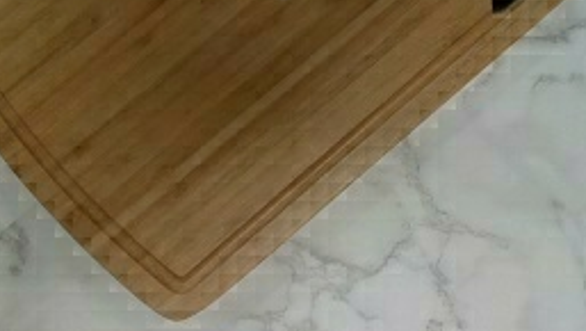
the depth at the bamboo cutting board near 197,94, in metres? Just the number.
0.441
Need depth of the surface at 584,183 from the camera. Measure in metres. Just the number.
0.454
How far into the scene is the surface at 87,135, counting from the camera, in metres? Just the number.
0.438
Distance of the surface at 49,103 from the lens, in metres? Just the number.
0.440
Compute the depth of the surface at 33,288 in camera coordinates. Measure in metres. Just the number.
0.445
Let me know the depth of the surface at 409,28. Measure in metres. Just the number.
0.448
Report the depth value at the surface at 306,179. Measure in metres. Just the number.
0.439
